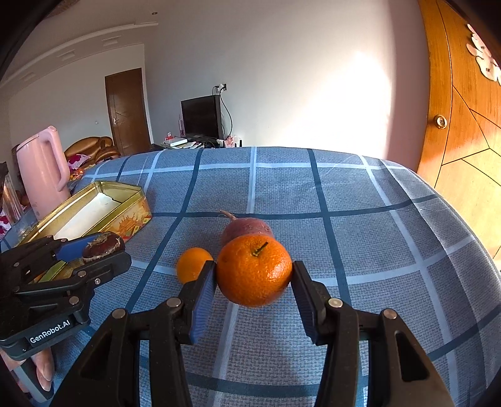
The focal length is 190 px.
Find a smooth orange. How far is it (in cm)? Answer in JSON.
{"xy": [254, 266], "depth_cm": 10.0}
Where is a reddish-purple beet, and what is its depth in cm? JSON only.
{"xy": [239, 226], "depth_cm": 18.4}
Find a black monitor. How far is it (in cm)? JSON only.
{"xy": [200, 112], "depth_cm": 170.7}
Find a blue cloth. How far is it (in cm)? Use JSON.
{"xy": [369, 231], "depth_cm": 21.0}
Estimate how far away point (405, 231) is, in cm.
19.0
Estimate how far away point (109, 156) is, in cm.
265.5
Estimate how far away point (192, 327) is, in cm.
6.5
